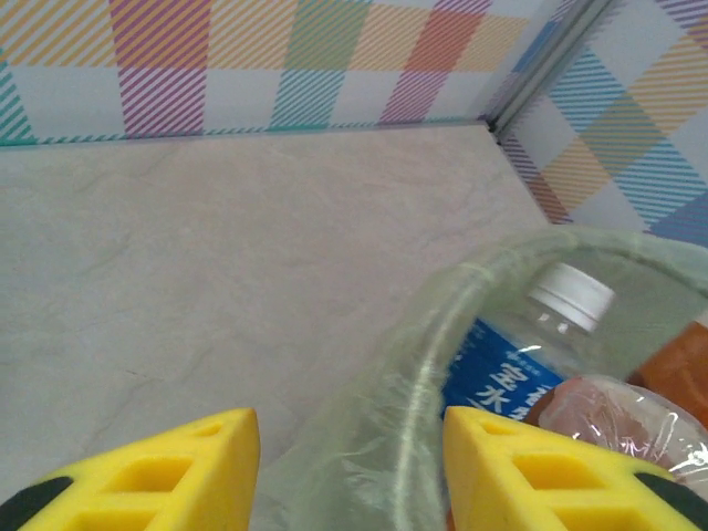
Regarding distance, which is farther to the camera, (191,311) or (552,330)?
(191,311)

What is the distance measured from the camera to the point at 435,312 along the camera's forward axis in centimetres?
15.8

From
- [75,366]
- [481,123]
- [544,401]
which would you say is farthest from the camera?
[481,123]

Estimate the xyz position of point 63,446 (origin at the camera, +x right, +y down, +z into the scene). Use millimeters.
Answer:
(-217, 137, 328)

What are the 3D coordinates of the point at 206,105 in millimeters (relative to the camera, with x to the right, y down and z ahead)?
(-166, -189, 507)

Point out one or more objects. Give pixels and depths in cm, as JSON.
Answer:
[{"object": "worktop", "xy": [221, 256], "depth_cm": 45.1}, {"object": "bin", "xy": [434, 333], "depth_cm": 15.1}, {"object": "blue-labelled bottle", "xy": [511, 371], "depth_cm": 17.9}]

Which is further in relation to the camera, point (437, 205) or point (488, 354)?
point (437, 205)

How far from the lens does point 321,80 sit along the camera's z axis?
1.783ft

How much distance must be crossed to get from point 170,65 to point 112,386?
320 mm

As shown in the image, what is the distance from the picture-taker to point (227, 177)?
50.2cm

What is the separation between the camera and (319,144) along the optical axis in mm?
579

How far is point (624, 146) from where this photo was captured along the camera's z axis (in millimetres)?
618

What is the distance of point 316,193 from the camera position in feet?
1.756

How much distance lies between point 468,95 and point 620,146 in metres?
0.236

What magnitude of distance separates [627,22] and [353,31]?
15.30 inches

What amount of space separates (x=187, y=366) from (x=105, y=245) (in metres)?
0.145

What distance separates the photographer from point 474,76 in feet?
2.163

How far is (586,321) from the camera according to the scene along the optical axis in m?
0.181
